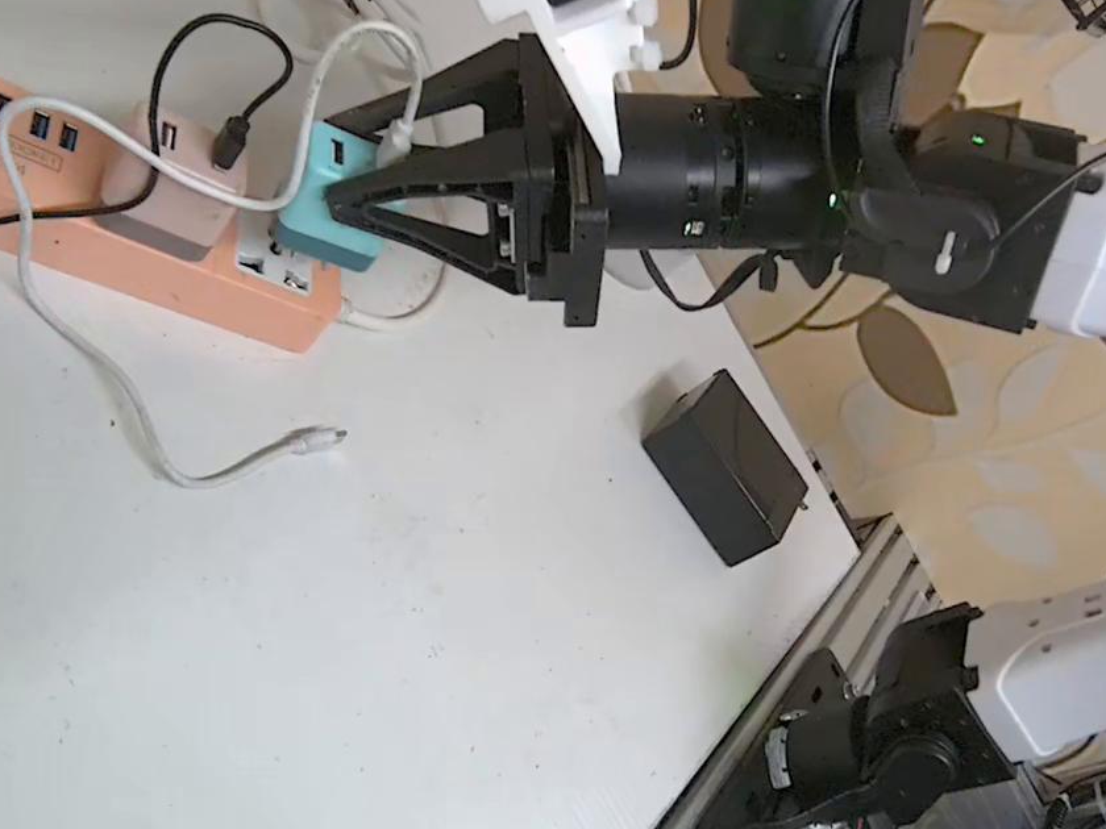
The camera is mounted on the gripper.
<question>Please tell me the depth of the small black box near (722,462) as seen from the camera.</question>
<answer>The depth is 21.8 inches.</answer>
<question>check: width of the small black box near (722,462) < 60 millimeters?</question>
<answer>no</answer>
